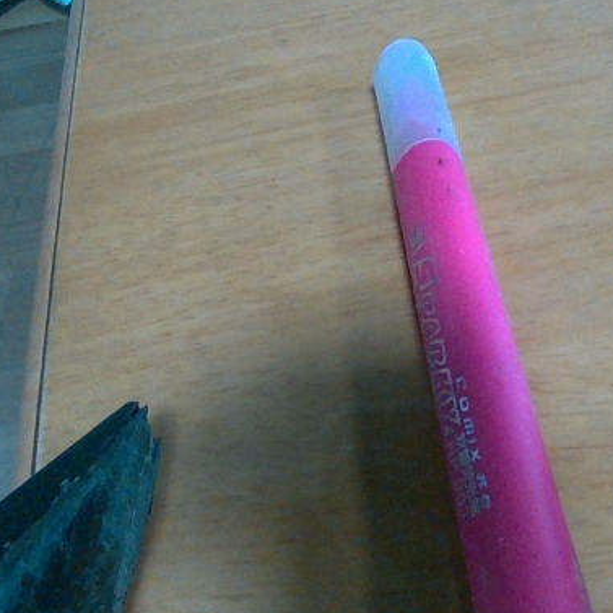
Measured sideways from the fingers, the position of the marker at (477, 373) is 1.2 cm to the right.
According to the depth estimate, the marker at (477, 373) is 10.2 cm from the camera.
